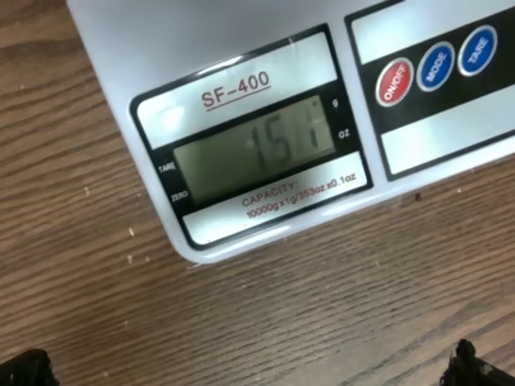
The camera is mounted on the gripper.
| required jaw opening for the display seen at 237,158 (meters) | 0.020 |
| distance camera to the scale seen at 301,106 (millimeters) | 135 |
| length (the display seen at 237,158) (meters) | 0.051 |
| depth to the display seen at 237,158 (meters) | 0.139 |
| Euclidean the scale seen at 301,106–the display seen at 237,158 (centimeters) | 2.7 |
